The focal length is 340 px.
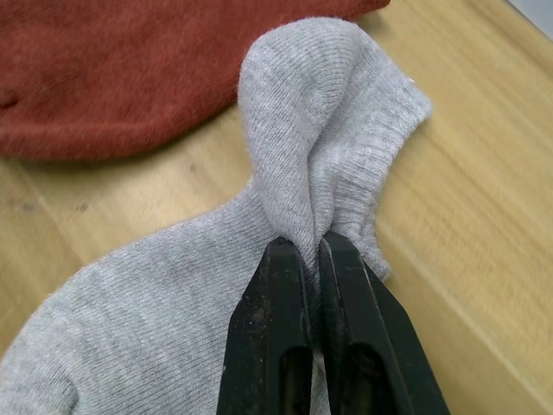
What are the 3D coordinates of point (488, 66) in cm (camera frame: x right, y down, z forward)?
(9.5, -6.3, 15.0)

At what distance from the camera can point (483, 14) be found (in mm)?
158

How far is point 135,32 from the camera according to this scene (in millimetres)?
121

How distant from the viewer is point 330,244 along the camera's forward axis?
0.084 metres

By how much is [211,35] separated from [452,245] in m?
0.115

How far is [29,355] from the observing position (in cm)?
7.9

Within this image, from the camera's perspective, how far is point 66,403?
0.077 meters

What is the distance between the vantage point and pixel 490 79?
147 mm

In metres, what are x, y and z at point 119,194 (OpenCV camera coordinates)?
(-0.053, -0.004, 0.113)

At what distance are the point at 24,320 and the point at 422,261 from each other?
0.128 meters

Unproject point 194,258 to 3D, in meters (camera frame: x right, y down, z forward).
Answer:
(-0.023, 0.015, 0.095)

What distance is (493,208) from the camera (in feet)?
0.407

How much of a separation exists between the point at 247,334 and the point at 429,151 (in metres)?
0.103

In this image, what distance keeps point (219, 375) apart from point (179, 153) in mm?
72

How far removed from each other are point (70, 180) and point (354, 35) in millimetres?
104

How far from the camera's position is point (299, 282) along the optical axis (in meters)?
0.072

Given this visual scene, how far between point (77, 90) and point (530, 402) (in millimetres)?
177

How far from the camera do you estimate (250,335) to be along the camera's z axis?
0.063 m
